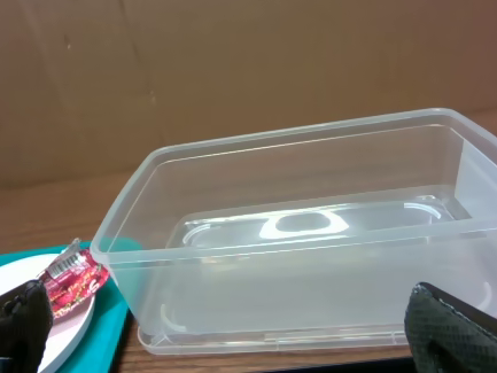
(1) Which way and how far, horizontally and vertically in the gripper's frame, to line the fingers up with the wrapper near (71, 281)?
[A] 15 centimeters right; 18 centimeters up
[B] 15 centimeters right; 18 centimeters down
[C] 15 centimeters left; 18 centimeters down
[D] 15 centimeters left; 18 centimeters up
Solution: [C] 15 centimeters left; 18 centimeters down
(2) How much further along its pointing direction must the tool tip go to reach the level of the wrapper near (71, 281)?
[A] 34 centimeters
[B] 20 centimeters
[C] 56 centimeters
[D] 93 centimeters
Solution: [B] 20 centimeters
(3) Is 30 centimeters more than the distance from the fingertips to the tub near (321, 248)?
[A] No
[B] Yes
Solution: [B] Yes
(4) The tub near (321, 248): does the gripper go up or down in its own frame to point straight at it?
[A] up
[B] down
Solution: [B] down
